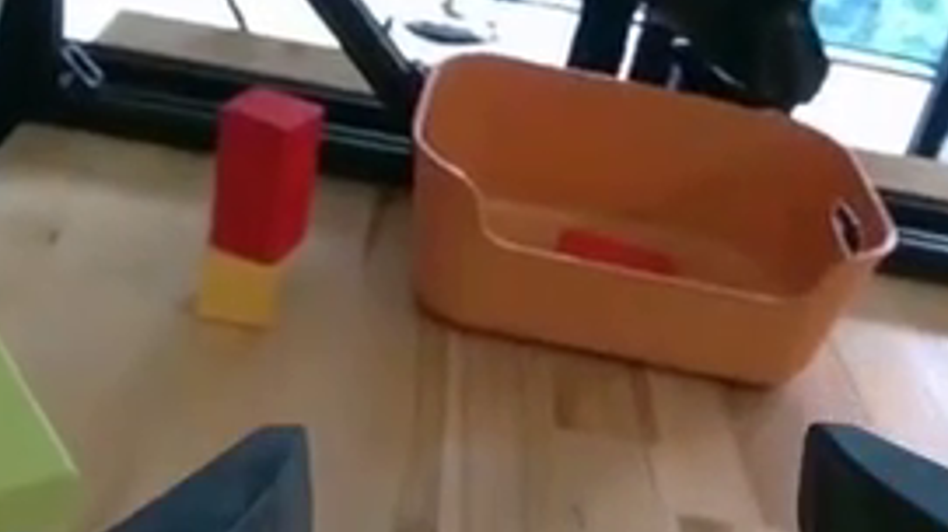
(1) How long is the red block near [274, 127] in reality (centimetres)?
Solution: I make the red block near [274, 127] about 6.6 cm.
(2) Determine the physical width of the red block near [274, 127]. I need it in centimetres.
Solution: I'd estimate 3.6 cm.
